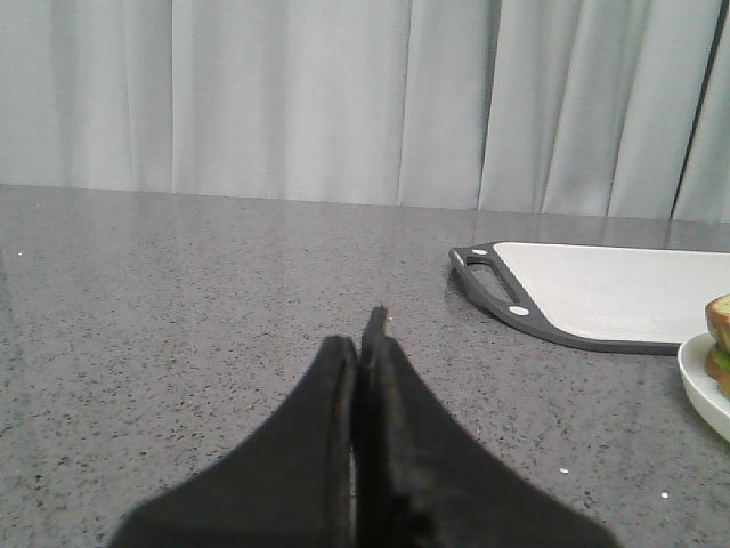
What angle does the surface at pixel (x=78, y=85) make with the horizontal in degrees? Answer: 86°
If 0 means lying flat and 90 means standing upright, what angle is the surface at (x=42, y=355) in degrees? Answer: 0°
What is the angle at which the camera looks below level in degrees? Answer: 20°
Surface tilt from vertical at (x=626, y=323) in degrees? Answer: 89°
